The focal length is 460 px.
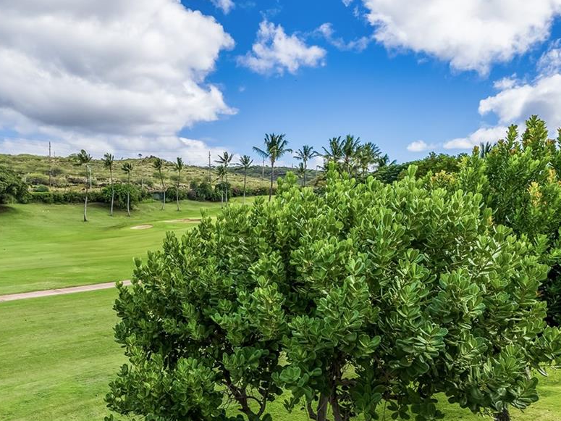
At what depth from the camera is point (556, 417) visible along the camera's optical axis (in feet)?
43.4

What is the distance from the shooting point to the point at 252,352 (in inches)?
193

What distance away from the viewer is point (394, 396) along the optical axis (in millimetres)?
5516

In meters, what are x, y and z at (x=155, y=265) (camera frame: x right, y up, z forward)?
(-1.64, -0.72, 5.77)

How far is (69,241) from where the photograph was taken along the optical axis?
1985 inches

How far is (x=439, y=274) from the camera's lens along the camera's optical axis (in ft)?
18.4

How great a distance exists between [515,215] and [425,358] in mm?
5215

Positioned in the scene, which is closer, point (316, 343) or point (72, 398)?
point (316, 343)

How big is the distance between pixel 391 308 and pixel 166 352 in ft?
8.90

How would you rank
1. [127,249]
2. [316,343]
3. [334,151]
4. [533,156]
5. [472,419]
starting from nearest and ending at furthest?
[316,343] → [533,156] → [472,419] → [127,249] → [334,151]

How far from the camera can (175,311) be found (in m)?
5.73

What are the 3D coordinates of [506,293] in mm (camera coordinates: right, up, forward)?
(2146, -886, 5230)

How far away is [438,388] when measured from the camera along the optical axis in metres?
5.34

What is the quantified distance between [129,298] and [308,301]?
91.0 inches

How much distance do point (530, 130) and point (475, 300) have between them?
7.85 m

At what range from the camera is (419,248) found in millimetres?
6291

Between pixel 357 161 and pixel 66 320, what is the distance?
65222 millimetres

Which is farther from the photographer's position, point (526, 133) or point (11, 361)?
point (11, 361)

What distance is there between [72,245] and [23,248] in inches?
219

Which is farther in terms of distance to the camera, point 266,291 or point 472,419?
point 472,419

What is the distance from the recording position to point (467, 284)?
4993mm

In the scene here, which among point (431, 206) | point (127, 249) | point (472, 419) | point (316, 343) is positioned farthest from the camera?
point (127, 249)

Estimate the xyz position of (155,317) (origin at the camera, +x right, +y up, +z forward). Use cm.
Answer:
(-165, -141, 571)
